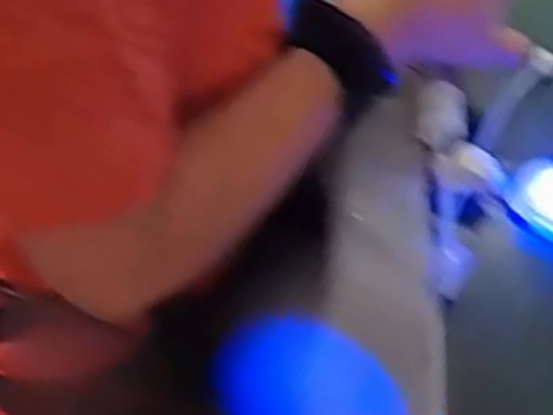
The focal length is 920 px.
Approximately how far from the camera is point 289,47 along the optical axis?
52.4 cm

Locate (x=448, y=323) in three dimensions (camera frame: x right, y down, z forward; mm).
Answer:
(96, 66, 522)

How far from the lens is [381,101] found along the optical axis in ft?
1.838

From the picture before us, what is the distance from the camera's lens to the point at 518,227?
55.7 centimetres

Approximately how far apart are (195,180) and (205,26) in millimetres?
77

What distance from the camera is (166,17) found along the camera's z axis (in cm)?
43.4

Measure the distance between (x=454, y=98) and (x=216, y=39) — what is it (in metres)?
0.167

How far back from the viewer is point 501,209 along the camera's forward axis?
1.855 ft

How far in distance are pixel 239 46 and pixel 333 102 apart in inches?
2.63

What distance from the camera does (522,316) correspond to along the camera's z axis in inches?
20.70

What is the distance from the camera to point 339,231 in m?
0.561

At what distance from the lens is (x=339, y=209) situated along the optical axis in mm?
565

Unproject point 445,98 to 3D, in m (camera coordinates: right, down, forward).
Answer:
(0.101, -0.065, 0.570)

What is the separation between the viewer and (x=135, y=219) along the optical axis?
443mm

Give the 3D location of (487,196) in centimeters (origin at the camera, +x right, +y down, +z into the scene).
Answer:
(12.6, -0.5, 56.7)

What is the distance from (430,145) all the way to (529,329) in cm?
12.4
